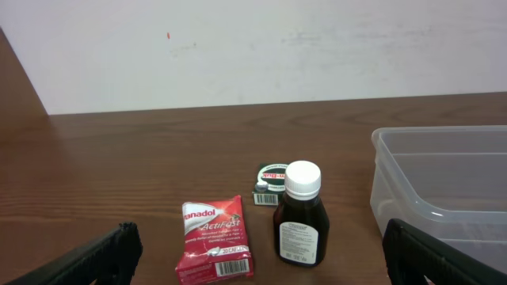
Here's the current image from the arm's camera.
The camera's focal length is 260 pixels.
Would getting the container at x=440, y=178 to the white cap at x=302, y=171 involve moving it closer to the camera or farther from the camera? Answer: closer
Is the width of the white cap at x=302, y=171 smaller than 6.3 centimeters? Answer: Yes.
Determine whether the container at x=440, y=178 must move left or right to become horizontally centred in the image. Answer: left
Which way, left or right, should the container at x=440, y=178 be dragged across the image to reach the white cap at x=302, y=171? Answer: left
